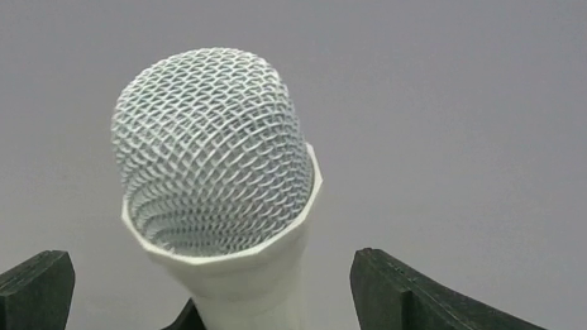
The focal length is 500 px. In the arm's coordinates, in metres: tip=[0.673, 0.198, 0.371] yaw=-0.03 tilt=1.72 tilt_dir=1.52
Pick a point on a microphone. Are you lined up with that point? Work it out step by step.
Microphone: pixel (218, 163)
Going straight down, the gripper lands at: (210, 263)
Gap right in the picture ≈ 0.012 m
Gap up in the picture ≈ -0.021 m (measured parallel to the ground, though from here the point appears above the landing spot)
Picture right, in the arm's axes = (cos(yaw), sin(yaw)) = (cos(-0.03), sin(-0.03)) = (1.000, -0.030)
Picture up, in the arm's axes = (-sin(yaw), cos(yaw)) = (0.030, 1.000)
Move = gap right × picture right + gap up × picture up = 0.012 × (1.000, -0.030) + (-0.021) × (0.030, 1.000) = (0.011, -0.021) m
Target = tip + move = (0.673, 0.198) + (0.011, -0.021) = (0.684, 0.177) m
Distance to move = √(0.011² + (-0.021)²) = 0.024 m
Lined up (within 0.02 m)? 0.024 ≥ 0.02, so no
